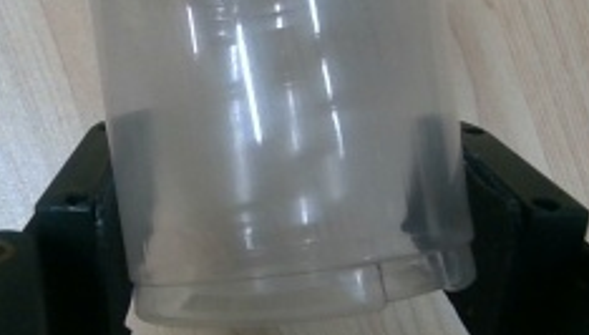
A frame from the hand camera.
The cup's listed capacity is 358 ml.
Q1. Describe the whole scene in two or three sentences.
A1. A see-through plastic cup fills the middle of the view, with bright streaks of reflected light on its side. A black gripper finger is on each side of it. The background is a pale surface with a wood-grain pattern.

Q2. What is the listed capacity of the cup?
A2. The cup's listed capacity is 358 ml.

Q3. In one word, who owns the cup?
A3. Unknown

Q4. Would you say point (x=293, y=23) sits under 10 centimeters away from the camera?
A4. yes

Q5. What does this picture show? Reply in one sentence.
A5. A clear plastic cup sits between the two black fingers of a gripper, with a light wood-grain surface behind it.

